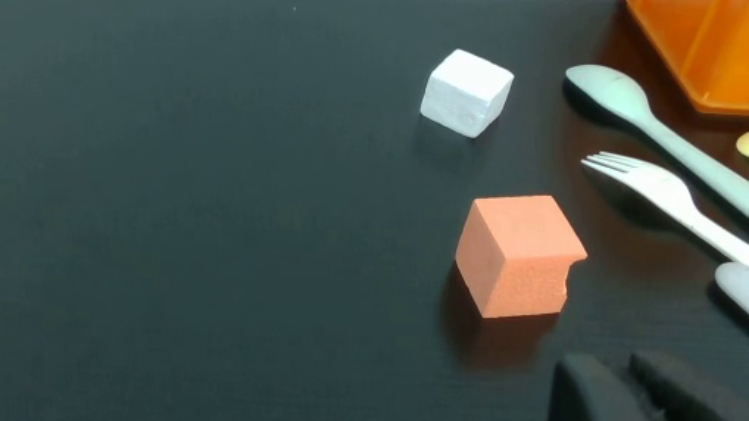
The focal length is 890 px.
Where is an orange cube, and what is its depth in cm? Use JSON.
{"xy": [518, 248], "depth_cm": 36.0}
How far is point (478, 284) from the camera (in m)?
0.380
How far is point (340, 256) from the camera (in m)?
0.398
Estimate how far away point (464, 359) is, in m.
0.360
